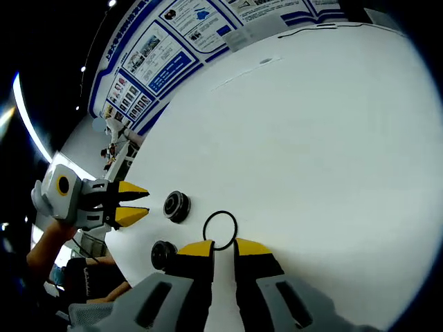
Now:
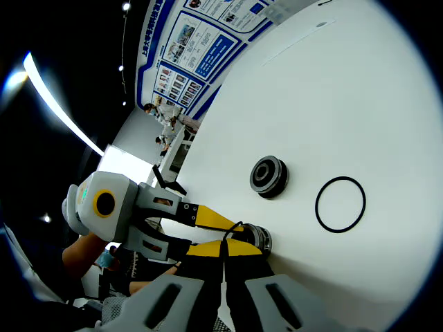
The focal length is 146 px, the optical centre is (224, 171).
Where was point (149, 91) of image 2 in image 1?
[102, 99]
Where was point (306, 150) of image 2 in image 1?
[204, 187]
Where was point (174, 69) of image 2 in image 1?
[130, 80]
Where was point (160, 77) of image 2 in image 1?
[116, 85]
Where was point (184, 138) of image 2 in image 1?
[127, 154]
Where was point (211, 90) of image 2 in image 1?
[159, 106]
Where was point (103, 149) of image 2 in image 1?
[51, 156]
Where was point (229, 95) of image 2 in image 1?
[168, 121]
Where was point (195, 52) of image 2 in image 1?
[153, 66]
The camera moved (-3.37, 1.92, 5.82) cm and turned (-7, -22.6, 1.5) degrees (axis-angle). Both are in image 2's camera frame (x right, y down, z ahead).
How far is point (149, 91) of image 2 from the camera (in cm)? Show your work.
Same point in image 1: (102, 99)
Lens distortion: too large to triangulate
Estimated depth ≈ 289.2 cm
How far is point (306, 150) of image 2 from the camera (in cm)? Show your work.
Same point in image 1: (204, 187)
Lens distortion: too large to triangulate
Estimated depth ≈ 13.1 cm
